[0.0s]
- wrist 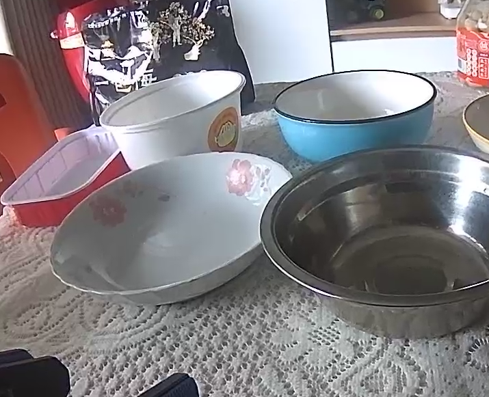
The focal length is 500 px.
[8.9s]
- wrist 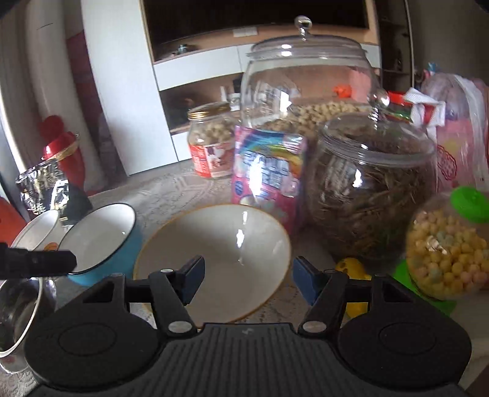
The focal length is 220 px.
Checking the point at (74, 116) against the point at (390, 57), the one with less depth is the point at (74, 116).
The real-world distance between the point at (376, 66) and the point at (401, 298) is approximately 2041 mm.
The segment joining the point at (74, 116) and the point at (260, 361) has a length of 1867 mm.
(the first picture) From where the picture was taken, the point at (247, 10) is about 1789 mm away.
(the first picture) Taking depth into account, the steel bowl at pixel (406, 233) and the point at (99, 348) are 226 mm apart.
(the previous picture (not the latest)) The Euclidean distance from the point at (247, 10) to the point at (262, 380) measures 1713 mm.
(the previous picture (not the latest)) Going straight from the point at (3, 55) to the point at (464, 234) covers 719 mm.
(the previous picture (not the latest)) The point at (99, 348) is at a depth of 315 mm.
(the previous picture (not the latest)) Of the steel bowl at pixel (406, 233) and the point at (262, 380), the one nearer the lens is the point at (262, 380).
